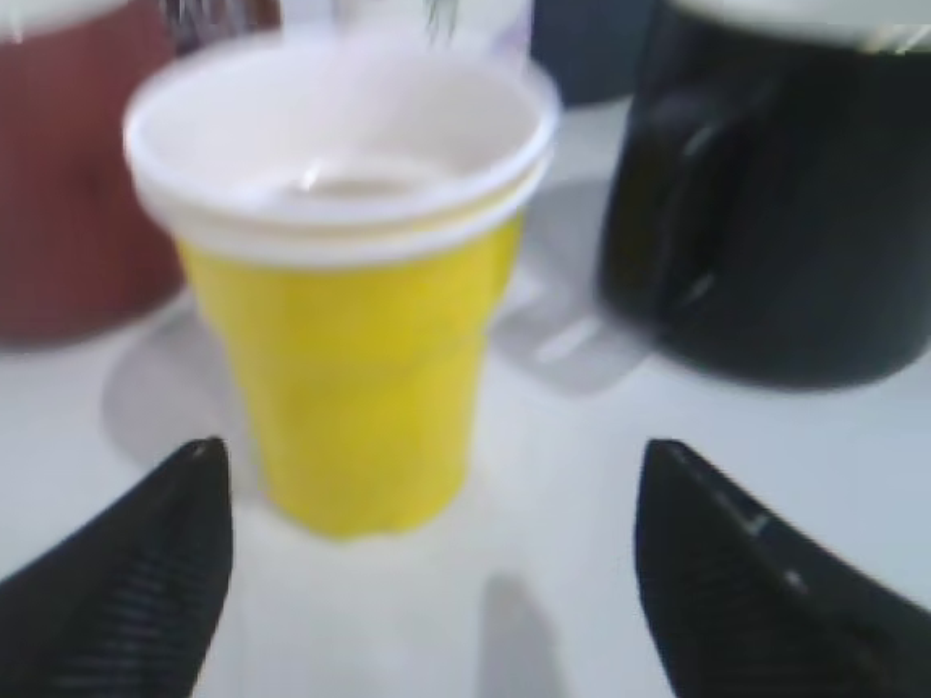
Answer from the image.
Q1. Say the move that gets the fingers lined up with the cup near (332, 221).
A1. Pointing the fingers straight at the cup near (332, 221) calls for a shift of 1.5 centimeters left and 3.8 centimeters up.

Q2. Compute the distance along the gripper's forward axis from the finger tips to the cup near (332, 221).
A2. The forward offset of the cup near (332, 221) from the gripper's fingertips along the approach axis is 1.5 centimeters.

